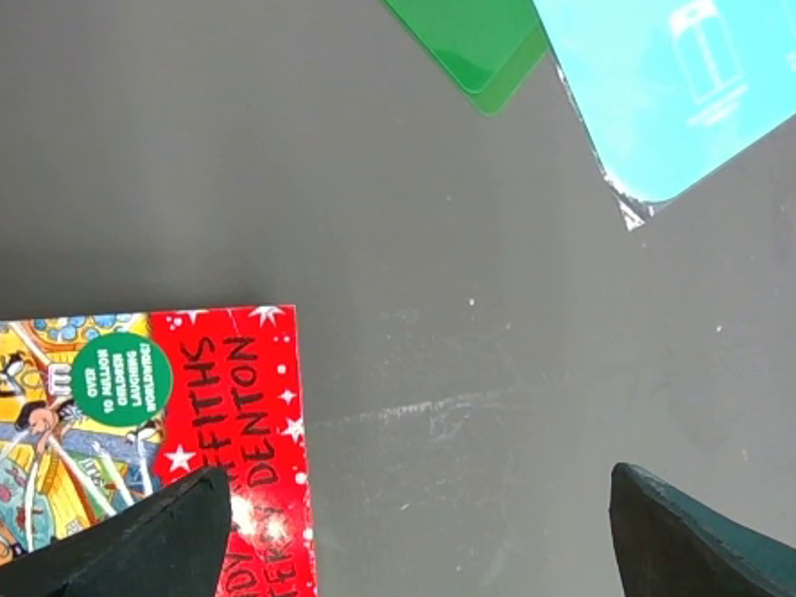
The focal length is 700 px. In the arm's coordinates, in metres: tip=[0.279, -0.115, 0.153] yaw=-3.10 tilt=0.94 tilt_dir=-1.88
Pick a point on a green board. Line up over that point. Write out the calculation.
Green board: pixel (468, 9)
Going straight down, the gripper lands at: (287, 441)
Gap right in the picture ≈ 0.082 m
Gap up in the picture ≈ 0.180 m
Picture right, in the arm's axes = (cos(yaw), sin(yaw)) = (cos(-3.10), sin(-3.10)) = (-0.999, -0.042)
Picture up, in the arm's axes = (-sin(yaw), cos(yaw)) = (0.042, -0.999)
Move = gap right × picture right + gap up × picture up = 0.082 × (-0.999, -0.042) + 0.180 × (0.042, -0.999) = (-0.074, -0.183) m
Target = tip + move = (0.279, -0.115) + (-0.074, -0.183) = (0.205, -0.298) m
Distance to move = √((-0.074)² + (-0.183)²) = 0.197 m
Lined up already (within 0.02 m)? 0.197 ≥ 0.02, so no
